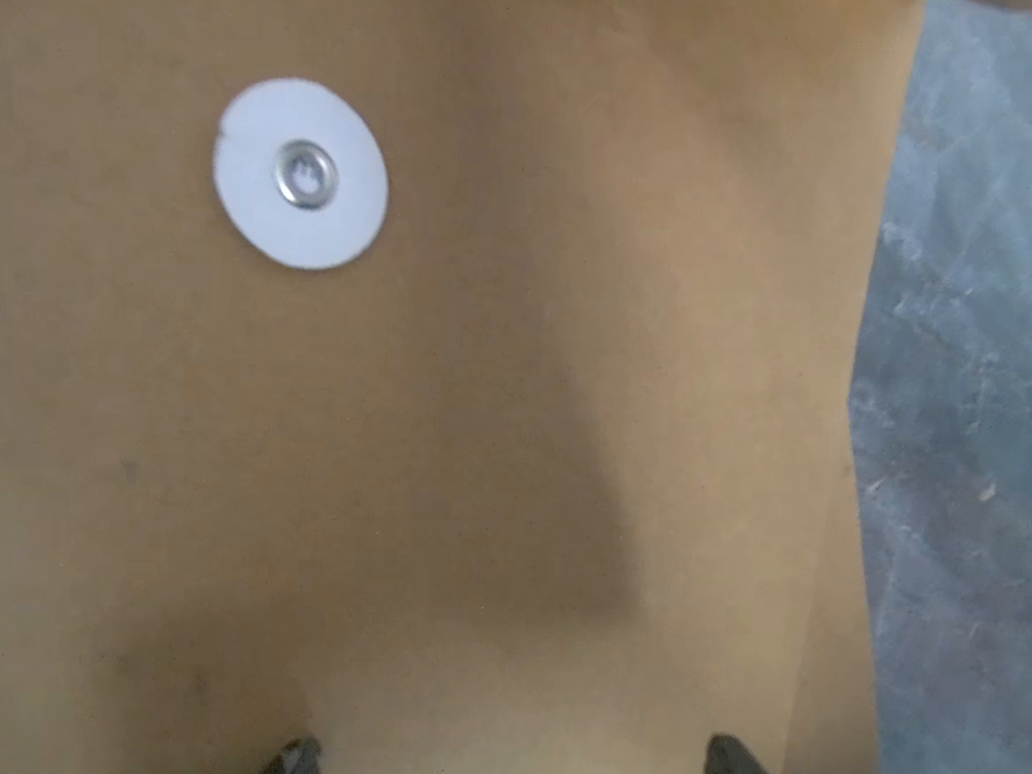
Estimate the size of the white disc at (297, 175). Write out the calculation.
Physical size ≈ 2.4 cm
Endpoints: (232, 219), (368, 128)
Apparent size = √((368 - 232)² + (219 - 128)²) = 164 px
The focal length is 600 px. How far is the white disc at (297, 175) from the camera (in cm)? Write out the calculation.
Depth = focal length × physical size / apparent size = 600 × 2.4 / 164 = 8.8 cm
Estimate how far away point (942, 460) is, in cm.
16.7
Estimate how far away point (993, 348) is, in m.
0.174
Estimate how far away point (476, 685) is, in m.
0.104
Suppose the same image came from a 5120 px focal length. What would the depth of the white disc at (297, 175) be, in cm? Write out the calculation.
Depth = focal length × physical size / apparent size = 5120 × 2.4 / 164 = 74.9 cm
